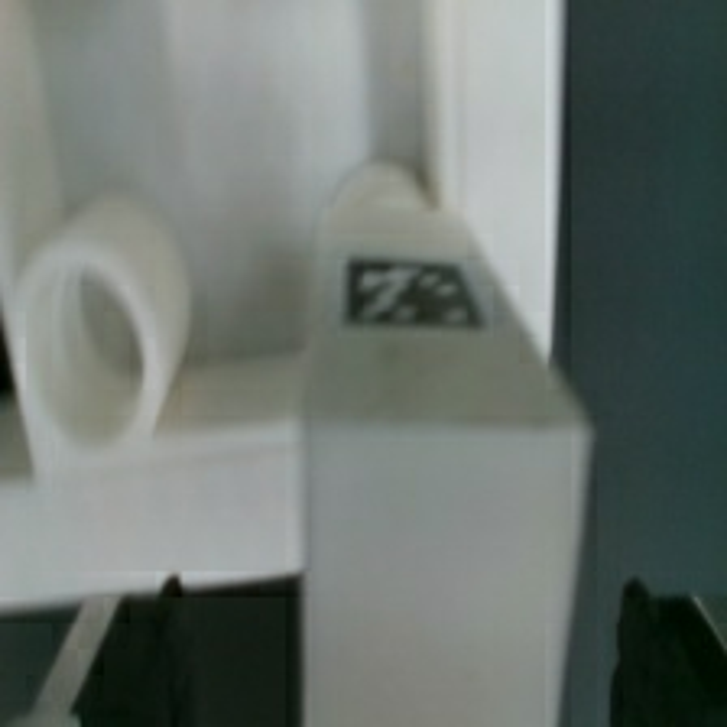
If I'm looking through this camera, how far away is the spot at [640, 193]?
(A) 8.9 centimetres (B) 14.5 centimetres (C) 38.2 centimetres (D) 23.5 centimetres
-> B
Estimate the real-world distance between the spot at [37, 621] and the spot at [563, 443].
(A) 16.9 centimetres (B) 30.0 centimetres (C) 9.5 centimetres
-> A
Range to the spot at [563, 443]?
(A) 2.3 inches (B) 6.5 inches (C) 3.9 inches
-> A
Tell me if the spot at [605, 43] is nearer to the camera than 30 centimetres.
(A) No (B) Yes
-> B
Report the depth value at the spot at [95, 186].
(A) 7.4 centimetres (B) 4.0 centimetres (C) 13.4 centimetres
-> C
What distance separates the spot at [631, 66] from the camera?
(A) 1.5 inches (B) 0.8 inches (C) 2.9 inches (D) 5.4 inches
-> D
